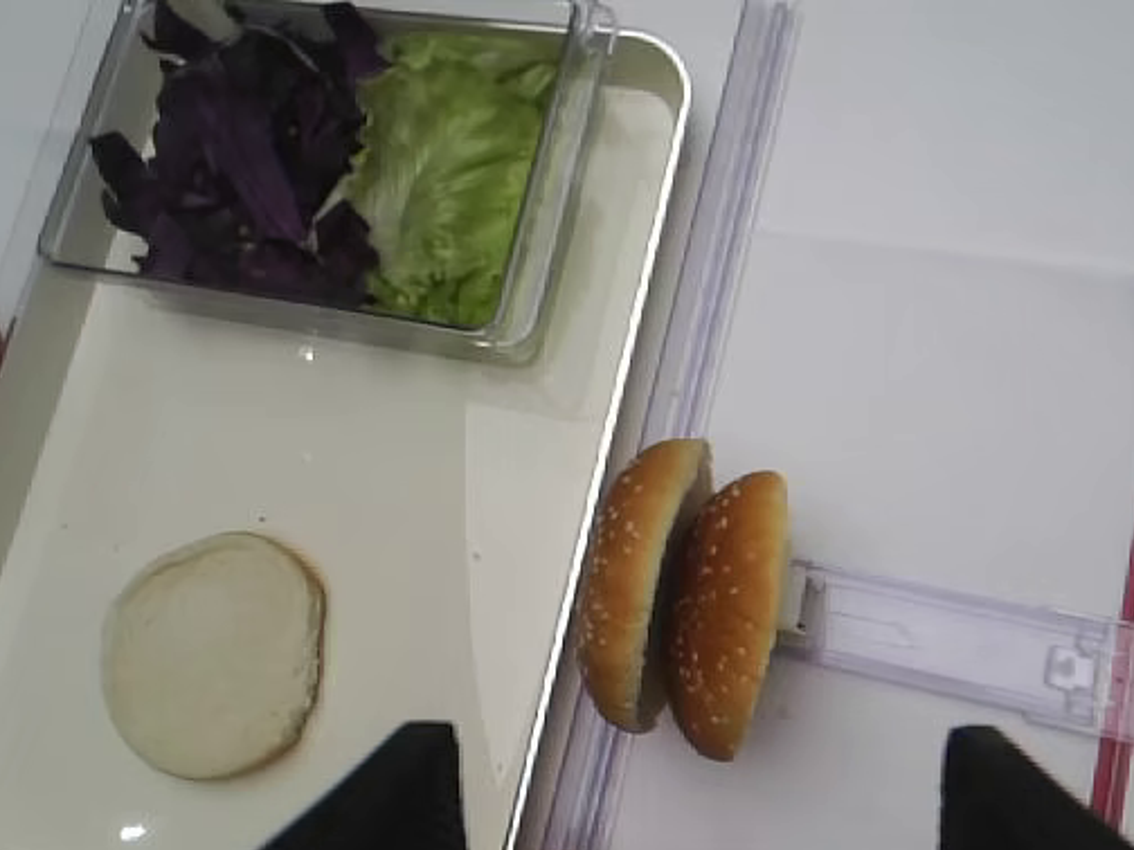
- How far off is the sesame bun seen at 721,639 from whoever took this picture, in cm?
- 30.8cm
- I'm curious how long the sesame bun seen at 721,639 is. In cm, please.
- 8.3cm
